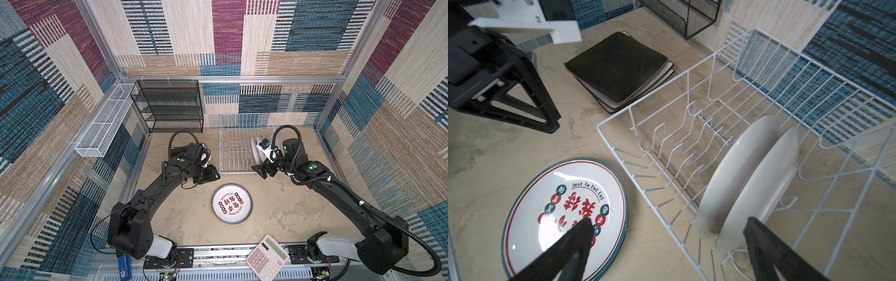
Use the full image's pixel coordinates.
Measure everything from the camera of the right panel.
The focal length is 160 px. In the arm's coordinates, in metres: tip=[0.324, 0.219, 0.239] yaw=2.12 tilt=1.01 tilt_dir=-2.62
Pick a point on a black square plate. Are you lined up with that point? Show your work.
Black square plate: at (617, 66)
Spot straight below the gripper: (661, 236)
Offset right in the image: about -0.125 m
Offset up in the image: about 0.367 m
Image right, in the arm's axes = (cos(yaw), sin(yaw)) = (cos(2.12), sin(2.12)) = (-0.522, 0.853)
Image up, in the arm's axes = (-sin(yaw), cos(yaw)) = (-0.853, -0.522)
Move = offset right * image right + offset up * image up = -0.125 * (-0.522, 0.853) + 0.367 * (-0.853, -0.522) = (-0.248, -0.298) m
New position = tip + move = (0.324, 0.219) + (-0.248, -0.298) = (0.076, -0.079) m
Length of the move = sqrt((-0.248)^2 + (-0.298)^2) = 0.388 m
Lined up (within 0.02 m)? 0.388 >= 0.02, so no
